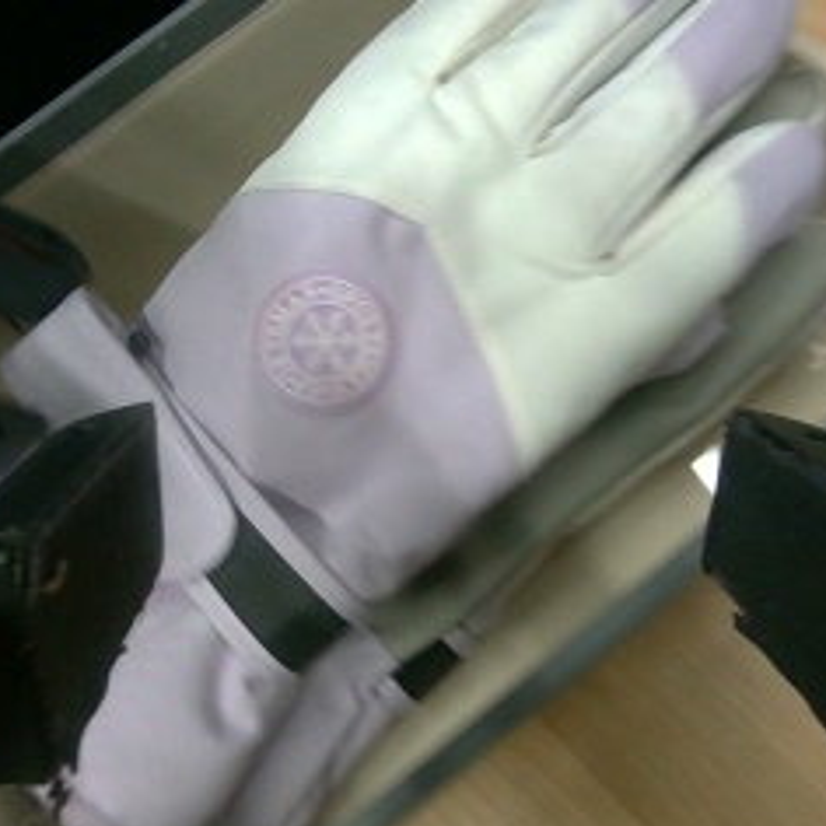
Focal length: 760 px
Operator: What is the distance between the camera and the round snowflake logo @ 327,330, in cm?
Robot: 16.1
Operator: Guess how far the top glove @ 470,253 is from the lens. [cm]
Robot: 16.1
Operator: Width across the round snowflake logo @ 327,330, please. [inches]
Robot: 1.1
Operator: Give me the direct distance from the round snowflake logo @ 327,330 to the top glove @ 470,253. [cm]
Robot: 3.4
